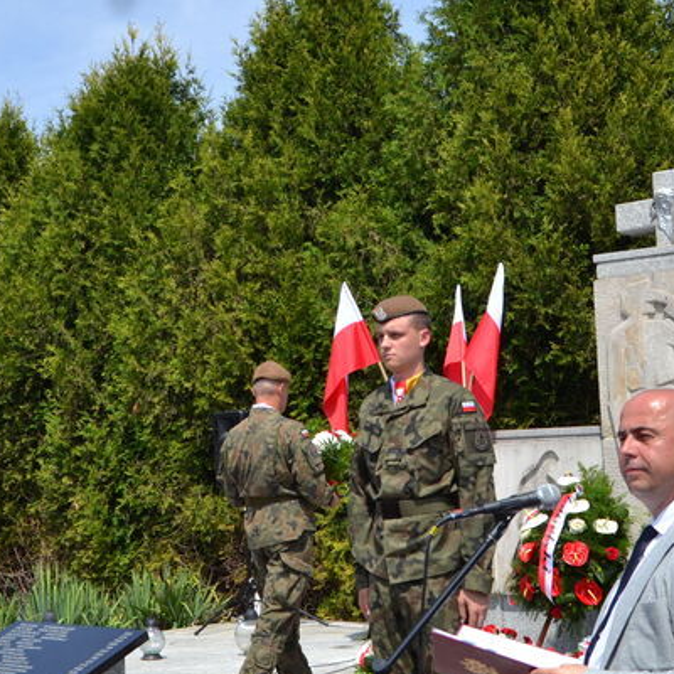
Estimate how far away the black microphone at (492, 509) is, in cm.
341.3
